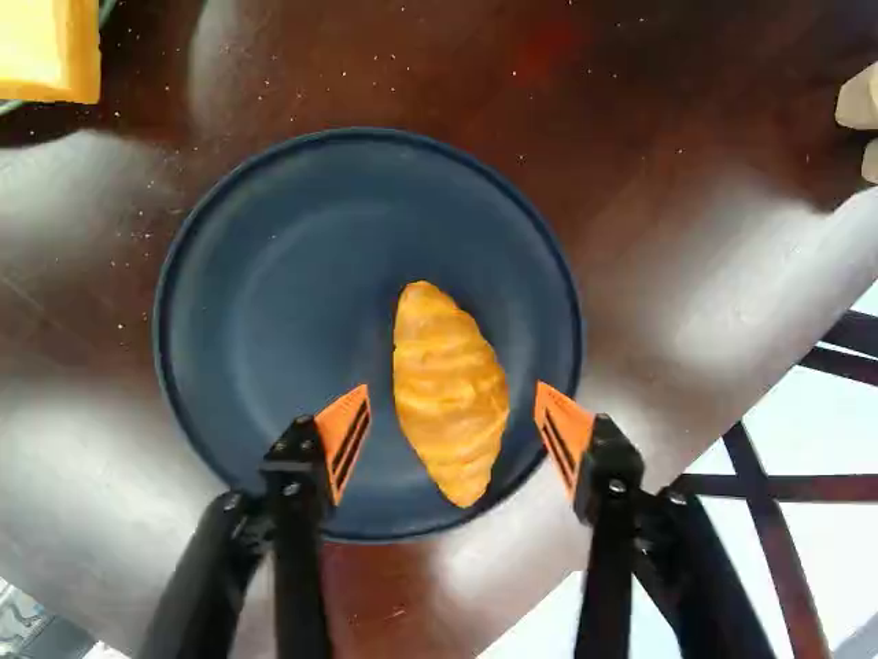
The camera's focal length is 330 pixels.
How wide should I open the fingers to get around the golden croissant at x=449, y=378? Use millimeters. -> 63 millimeters, roughly.
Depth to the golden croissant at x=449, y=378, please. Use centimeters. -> Approximately 17 centimeters.
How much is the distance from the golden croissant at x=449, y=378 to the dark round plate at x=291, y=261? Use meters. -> Just about 0.12 meters.
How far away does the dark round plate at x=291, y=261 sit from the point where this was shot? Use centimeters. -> Somewhere near 20 centimeters.
